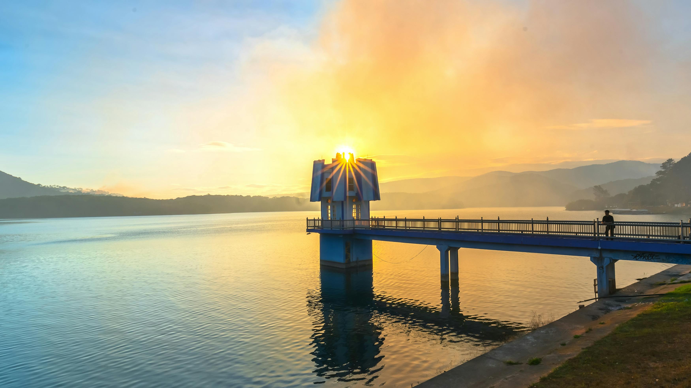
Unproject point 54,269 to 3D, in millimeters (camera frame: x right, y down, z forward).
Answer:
(-46358, 12081, 58344)

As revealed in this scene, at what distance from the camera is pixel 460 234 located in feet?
112

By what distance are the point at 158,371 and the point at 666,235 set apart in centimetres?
3090

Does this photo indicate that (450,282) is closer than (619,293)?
No

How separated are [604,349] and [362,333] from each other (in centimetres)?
1385

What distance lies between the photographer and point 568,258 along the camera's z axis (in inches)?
2211

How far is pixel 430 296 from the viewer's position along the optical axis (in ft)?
112

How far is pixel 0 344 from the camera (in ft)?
80.5

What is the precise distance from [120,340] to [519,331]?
2605 centimetres

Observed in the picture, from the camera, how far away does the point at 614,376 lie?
11891 mm

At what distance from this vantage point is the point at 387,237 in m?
41.9

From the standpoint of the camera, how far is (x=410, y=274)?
4712cm

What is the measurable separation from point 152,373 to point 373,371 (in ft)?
37.9

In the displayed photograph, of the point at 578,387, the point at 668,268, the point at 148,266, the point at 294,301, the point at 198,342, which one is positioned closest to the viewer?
the point at 578,387

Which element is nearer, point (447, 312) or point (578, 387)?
point (578, 387)

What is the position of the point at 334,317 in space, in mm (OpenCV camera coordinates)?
(-865, 9742, 28906)

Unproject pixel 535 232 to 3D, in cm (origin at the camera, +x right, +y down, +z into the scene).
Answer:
(1611, 328, 3102)

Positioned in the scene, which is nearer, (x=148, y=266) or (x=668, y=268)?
(x=668, y=268)

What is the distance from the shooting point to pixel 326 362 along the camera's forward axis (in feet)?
65.4

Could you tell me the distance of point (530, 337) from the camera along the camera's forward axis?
1908 cm

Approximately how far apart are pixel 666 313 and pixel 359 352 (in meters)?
15.6

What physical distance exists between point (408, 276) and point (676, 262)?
26.7m

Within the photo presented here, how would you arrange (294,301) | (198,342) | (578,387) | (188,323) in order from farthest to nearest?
1. (294,301)
2. (188,323)
3. (198,342)
4. (578,387)
